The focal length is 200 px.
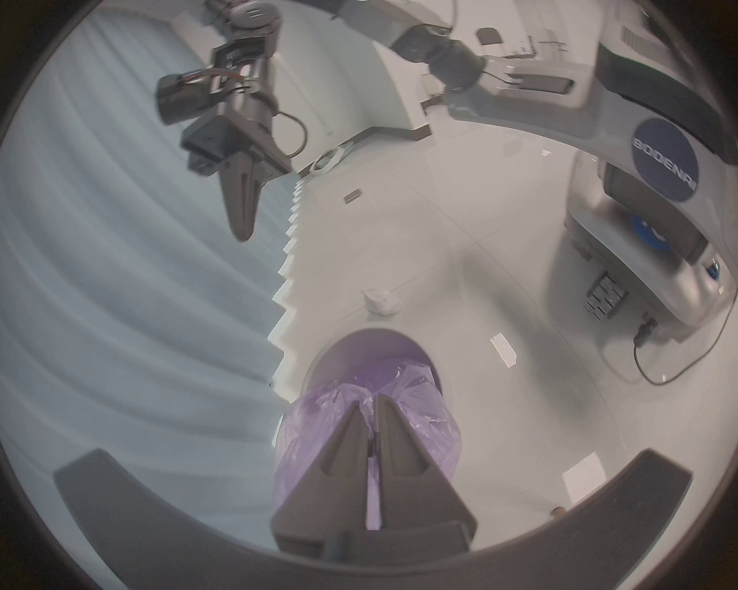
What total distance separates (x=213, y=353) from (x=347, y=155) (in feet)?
7.039

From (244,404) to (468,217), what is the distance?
89.9cm

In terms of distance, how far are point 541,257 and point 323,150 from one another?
2.458 metres

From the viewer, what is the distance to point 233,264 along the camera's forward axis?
699mm

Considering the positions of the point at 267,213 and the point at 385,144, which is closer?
the point at 267,213

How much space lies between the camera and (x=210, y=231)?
0.613 meters

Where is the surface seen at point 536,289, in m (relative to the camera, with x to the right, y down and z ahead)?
(0.423, -0.016, 0.408)

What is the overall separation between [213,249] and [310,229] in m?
0.619

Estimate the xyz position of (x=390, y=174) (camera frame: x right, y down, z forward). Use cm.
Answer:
(13.6, -74.1, 109.4)

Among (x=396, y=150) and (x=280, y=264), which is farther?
(x=396, y=150)

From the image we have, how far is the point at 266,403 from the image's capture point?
1.536 feet

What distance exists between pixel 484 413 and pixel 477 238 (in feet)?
1.636

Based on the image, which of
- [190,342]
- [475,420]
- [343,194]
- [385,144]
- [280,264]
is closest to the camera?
[475,420]

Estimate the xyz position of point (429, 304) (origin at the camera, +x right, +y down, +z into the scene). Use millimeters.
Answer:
(172, 23, 539)

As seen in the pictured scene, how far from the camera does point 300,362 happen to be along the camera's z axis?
2.113ft

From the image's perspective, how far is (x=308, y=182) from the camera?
1865 mm

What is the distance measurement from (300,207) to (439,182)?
3.690 feet

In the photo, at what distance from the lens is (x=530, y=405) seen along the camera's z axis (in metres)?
0.299

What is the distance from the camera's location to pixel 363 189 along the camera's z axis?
44.68 inches

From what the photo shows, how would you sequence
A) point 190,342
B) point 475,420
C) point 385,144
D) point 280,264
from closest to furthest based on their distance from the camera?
point 475,420
point 190,342
point 280,264
point 385,144

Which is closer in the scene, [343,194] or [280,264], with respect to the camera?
[280,264]

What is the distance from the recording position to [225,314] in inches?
22.67

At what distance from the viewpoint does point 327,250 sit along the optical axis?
932 millimetres
